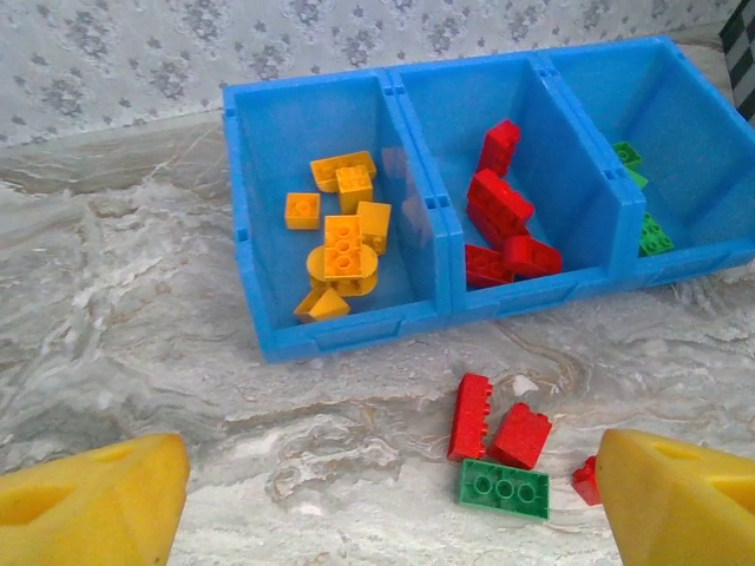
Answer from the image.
Suppose the green brick seen at (491, 486) slid a tiny bit left within the picture. Would its on-screen distance from the orange lego seen at (302, 205) grow?
Answer:
No.
Which side of the green brick seen at (491, 486) is its far side from the gripper, right or left, as the camera sees it?
Answer:
Right.
